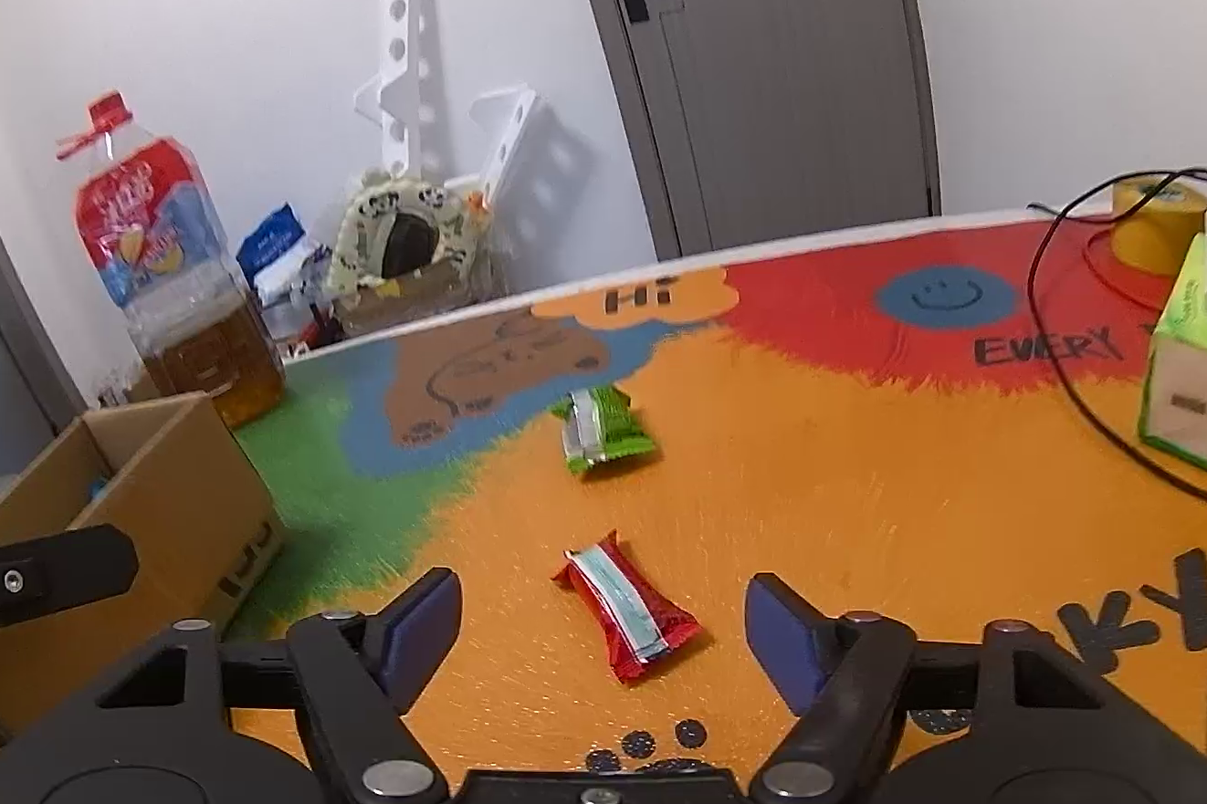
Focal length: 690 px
Depth-wise, of the green packet at pixel column 598, row 424 and the red snack packet at pixel column 644, row 626, the nearer is the red snack packet.
